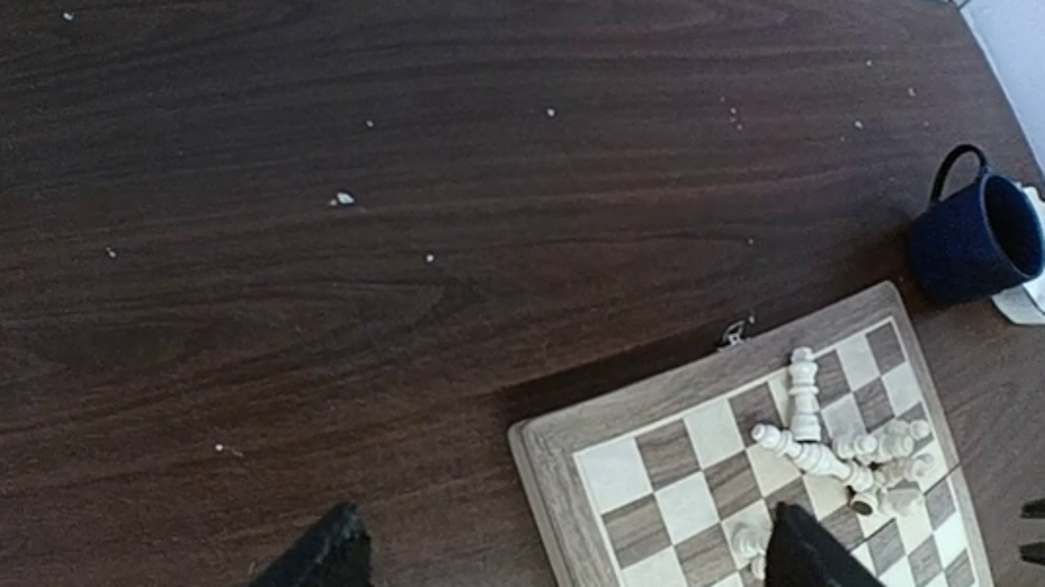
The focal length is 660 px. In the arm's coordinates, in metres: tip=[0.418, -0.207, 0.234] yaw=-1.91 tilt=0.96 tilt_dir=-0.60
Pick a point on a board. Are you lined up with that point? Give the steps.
Board: at (644, 474)
Spot straight below the gripper: (403, 523)
Error right in the picture ≈ 0.113 m
Error up in the picture ≈ 0.027 m
Picture right, in the arm's axes = (cos(yaw), sin(yaw)) = (cos(-1.91), sin(-1.91)) = (-0.333, -0.943)
Picture up, in the arm's axes = (-sin(yaw), cos(yaw)) = (0.943, -0.333)
Move = error right × picture right + error up × picture up = 0.113 × (-0.333, -0.943) + 0.027 × (0.943, -0.333) = (-0.012, -0.116) m
Goal = tip + move = (0.418, -0.207) + (-0.012, -0.116) = (0.406, -0.323) m
Distance to move = √((-0.012)² + (-0.116)²) = 0.117 m
Lined up (within 0.02 m)? 0.117 ≥ 0.02, so no
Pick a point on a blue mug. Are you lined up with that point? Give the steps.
Blue mug: at (977, 242)
Spot straight below the gripper: (403, 523)
Error right in the picture ≈ 0.367 m
Error up in the picture ≈ 0.172 m
Picture right, in the arm's axes = (cos(yaw), sin(yaw)) = (cos(-1.91), sin(-1.91)) = (-0.333, -0.943)
Picture up, in the arm's axes = (-sin(yaw), cos(yaw)) = (0.943, -0.333)
Move = error right × picture right + error up × picture up = 0.367 × (-0.333, -0.943) + 0.172 × (0.943, -0.333) = (0.040, -0.403) m
Goal = tip + move = (0.418, -0.207) + (0.040, -0.403) = (0.458, -0.610) m
Distance to move = √(0.040² + (-0.403)²) = 0.405 m
Lined up (within 0.02 m)? 0.405 ≥ 0.02, so no
